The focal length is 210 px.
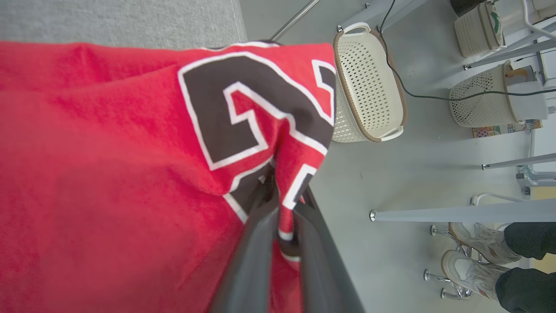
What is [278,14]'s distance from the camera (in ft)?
2.315

